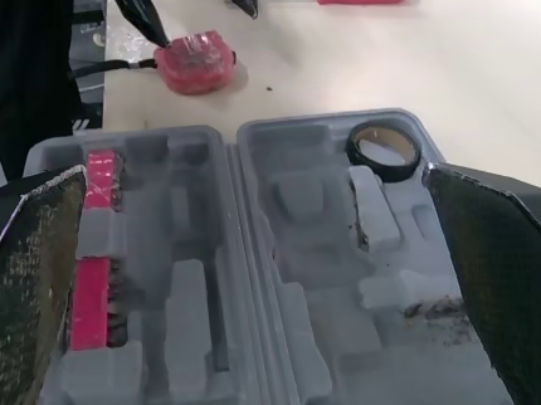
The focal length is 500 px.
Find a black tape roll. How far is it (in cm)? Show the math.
Location: (380, 132)
Endpoints: (351, 132), (416, 168)
Apparent span = sqrt((416 - 351)**2 + (168 - 132)**2) = 74 px
Real span ~ 4.4 cm
Distance = focal length * real span / apparent span = 500 * 4.4 / 74 = 29.7 cm
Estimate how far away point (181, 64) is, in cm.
37.3
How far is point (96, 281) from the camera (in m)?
0.242
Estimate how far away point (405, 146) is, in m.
0.312
